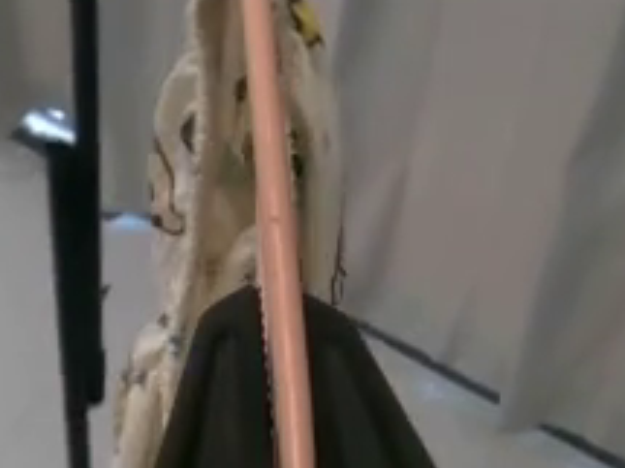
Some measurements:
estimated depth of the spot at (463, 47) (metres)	1.413
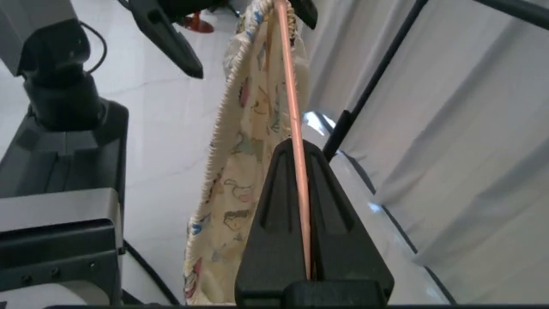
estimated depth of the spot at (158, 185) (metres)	1.311
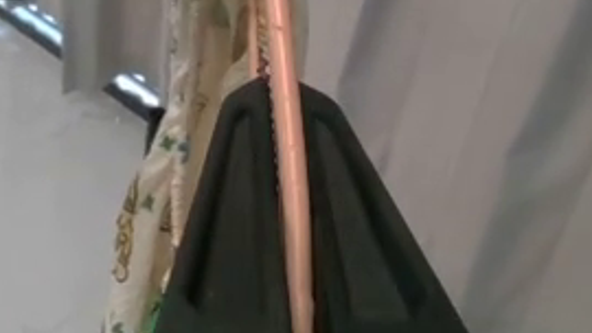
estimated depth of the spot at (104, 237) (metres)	1.702
